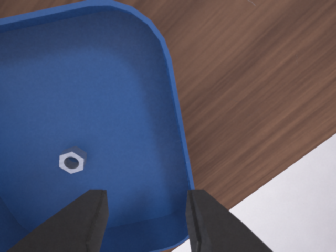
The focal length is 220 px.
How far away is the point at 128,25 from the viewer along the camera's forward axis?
0.414 feet

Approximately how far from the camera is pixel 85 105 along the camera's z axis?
0.471 ft

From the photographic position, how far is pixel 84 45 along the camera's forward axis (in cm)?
12.9

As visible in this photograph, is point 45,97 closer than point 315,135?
Yes

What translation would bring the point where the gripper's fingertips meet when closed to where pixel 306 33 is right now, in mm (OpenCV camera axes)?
(99, -99, 27)

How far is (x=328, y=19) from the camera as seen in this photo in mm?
136

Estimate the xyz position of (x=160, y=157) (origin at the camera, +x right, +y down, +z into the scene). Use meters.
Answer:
(-0.005, 0.024, 0.165)

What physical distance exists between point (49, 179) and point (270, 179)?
7.11 inches

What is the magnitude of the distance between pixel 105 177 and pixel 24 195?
6.5cm

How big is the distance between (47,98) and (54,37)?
38mm

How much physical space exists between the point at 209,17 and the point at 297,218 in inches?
71.40

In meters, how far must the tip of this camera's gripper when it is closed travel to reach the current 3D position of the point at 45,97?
0.093

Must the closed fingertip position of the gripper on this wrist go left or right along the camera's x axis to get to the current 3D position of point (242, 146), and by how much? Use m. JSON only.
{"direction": "right", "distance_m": 0.069}

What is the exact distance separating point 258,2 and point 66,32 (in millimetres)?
115

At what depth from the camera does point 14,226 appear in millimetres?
175

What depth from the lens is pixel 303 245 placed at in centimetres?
166.3

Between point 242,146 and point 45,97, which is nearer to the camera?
point 45,97

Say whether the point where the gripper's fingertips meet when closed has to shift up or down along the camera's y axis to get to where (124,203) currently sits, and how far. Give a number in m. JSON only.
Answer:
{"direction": "down", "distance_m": 0.026}

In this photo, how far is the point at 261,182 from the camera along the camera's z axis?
0.186 m

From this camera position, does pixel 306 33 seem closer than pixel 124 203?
Yes

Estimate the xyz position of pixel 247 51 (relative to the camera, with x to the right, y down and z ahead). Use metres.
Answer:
(0.051, -0.048, 0.141)

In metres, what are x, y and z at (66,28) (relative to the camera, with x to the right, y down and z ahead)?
(-0.058, -0.056, 0.124)

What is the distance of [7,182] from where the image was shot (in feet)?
0.534

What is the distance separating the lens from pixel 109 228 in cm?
18.9

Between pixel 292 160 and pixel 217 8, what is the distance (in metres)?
0.134
